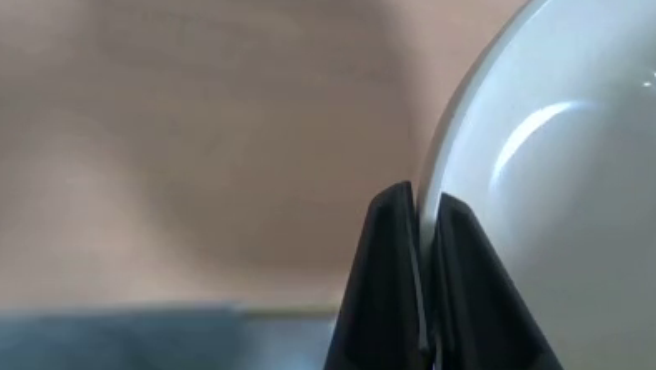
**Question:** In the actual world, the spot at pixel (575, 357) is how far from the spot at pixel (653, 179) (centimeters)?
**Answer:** 6.0 cm

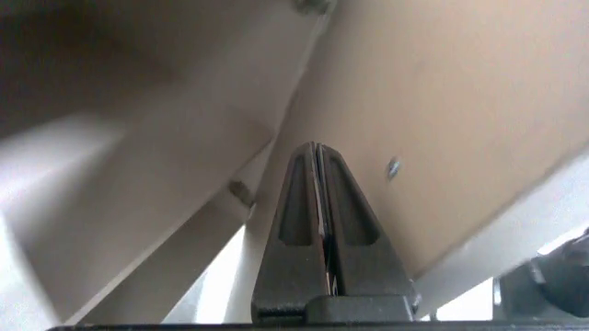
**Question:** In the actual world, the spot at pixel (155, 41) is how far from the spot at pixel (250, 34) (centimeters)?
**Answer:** 17.6 cm

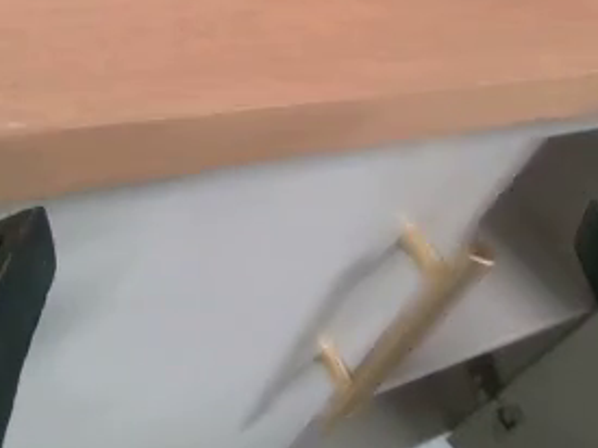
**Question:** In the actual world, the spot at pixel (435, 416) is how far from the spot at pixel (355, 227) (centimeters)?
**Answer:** 68.6 cm

